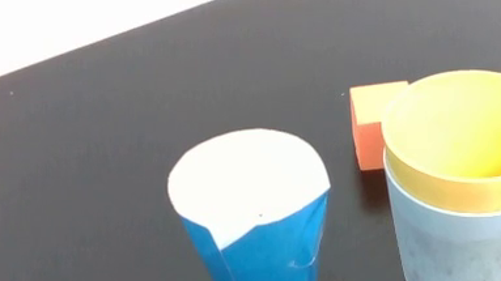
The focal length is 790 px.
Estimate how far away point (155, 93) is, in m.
0.554
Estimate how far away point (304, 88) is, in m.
0.552
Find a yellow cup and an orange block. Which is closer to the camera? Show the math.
Yellow cup: at (474, 137), depth ≈ 38.2 cm
Orange block: at (369, 101), depth ≈ 47.0 cm
Depths: 38.2 < 47.0
Closer: yellow cup
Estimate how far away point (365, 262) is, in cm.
43.2
